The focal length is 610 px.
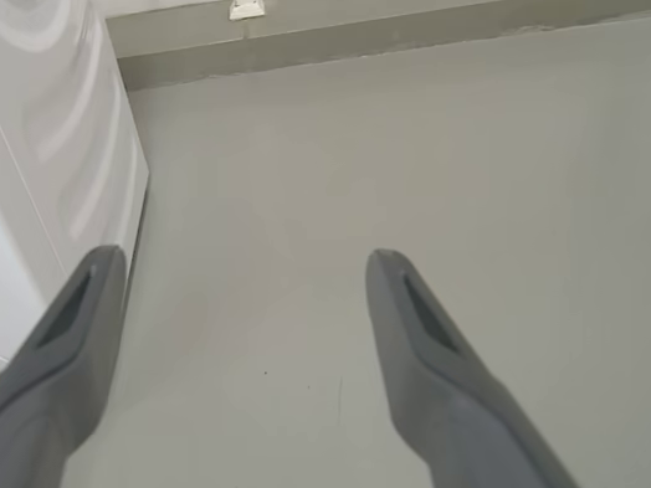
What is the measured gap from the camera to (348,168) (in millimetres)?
878

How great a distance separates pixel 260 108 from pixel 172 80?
0.221 meters

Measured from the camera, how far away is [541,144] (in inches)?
34.57

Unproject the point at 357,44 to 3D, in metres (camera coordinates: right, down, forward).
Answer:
(0.058, -0.368, 1.122)

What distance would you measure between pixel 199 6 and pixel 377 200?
0.672 m

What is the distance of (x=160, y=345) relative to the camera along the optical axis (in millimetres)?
667

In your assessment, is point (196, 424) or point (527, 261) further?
point (527, 261)

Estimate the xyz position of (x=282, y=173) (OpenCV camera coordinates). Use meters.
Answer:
(-0.062, -0.102, 0.884)

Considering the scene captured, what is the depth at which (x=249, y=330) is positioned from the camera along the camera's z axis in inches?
26.57

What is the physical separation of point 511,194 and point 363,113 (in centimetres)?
28.3

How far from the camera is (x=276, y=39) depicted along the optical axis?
1103 millimetres

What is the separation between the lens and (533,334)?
650 mm

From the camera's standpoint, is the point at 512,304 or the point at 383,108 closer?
the point at 512,304

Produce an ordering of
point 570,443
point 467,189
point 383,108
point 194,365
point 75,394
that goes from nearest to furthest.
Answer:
point 75,394, point 570,443, point 194,365, point 467,189, point 383,108

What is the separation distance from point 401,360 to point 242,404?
1.784 feet

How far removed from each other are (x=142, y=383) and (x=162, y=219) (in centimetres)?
26.7

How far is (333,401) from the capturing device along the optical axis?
1.992 ft

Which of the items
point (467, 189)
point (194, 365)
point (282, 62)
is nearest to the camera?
point (194, 365)

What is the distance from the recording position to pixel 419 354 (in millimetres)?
87

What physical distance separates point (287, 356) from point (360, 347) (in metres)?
0.074

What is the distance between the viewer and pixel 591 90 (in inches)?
38.08

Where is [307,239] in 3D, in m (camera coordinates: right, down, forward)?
(-0.024, -0.007, 0.776)

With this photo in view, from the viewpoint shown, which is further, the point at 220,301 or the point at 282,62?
the point at 282,62
